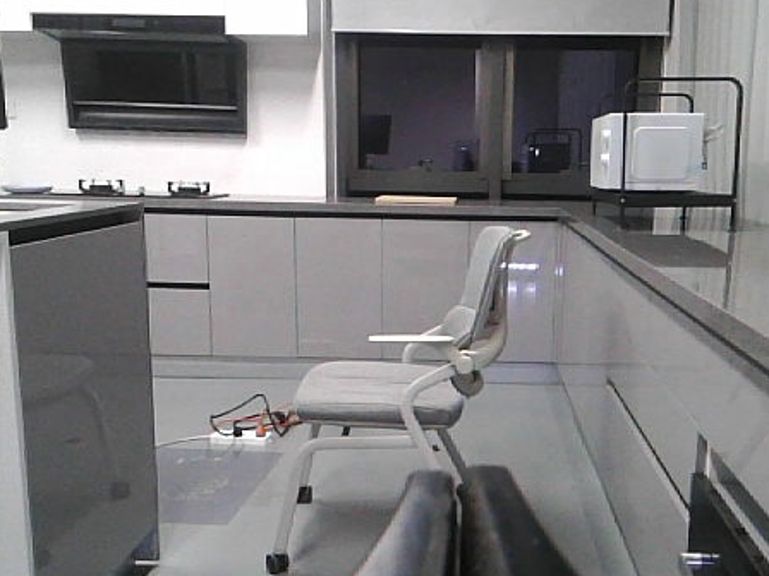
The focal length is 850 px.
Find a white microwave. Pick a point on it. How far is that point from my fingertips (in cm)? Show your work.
Where the fingertips would meet: at (457, 531), depth ≈ 12.0 cm
White microwave: at (660, 156), depth ≈ 271.4 cm
Ahead = object depth - fingertip depth = 271.4 - 12.0 = 259.4 cm
Right of the fingertips ≈ 65.2 cm
Down from the fingertips ≈ -55.0 cm
Distance = sqrt(ahead^2 + right^2 + down^2) = sqrt(259.4^2 + 65.2^2 + (-55.0)^2) = 273.1 cm
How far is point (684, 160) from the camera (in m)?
2.724
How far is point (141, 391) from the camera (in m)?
2.069
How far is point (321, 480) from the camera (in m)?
2.758
